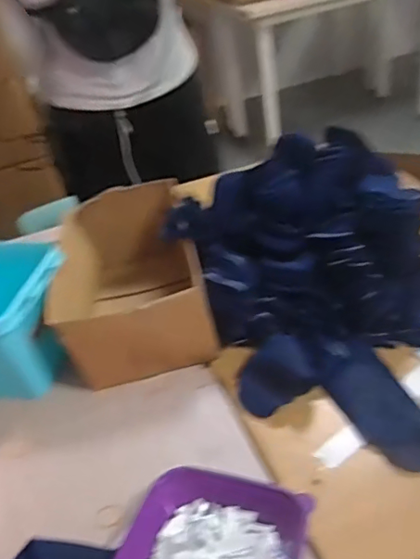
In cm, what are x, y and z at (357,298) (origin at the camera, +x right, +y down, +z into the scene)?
(21.7, 3.0, 75.7)

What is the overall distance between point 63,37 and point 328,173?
888 millimetres

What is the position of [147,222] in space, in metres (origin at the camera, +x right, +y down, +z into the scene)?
(-0.108, -0.094, 0.997)

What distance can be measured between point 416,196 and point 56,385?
0.64 m

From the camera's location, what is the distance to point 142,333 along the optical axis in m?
0.74

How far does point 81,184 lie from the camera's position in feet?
5.29

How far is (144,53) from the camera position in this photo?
1.49m

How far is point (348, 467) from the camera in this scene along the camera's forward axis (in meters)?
0.60

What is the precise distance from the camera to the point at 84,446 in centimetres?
68.6

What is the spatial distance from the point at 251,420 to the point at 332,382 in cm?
12.8

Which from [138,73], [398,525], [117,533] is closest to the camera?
[398,525]

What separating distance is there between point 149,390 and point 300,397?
0.22m

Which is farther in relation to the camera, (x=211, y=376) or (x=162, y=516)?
(x=211, y=376)

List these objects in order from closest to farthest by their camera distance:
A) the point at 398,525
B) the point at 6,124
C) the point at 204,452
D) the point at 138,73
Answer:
1. the point at 398,525
2. the point at 204,452
3. the point at 138,73
4. the point at 6,124

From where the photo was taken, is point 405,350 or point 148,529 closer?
point 148,529

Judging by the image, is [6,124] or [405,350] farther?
[6,124]

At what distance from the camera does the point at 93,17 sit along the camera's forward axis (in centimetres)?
139.6

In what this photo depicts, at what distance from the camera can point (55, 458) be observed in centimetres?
67.2

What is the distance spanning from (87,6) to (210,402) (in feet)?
3.48

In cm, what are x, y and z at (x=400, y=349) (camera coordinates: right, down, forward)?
(28.8, 10.5, 75.9)

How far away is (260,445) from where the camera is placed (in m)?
0.65

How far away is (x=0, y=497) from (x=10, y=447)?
0.250 ft

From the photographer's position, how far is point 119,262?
1.02 meters
